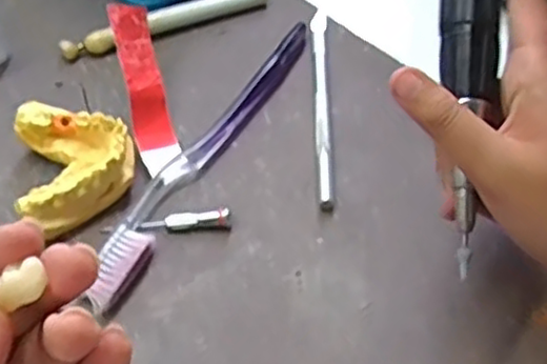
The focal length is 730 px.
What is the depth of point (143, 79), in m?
0.366
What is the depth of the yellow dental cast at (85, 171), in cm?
34.5
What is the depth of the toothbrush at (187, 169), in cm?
36.5
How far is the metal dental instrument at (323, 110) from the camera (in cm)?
39.0
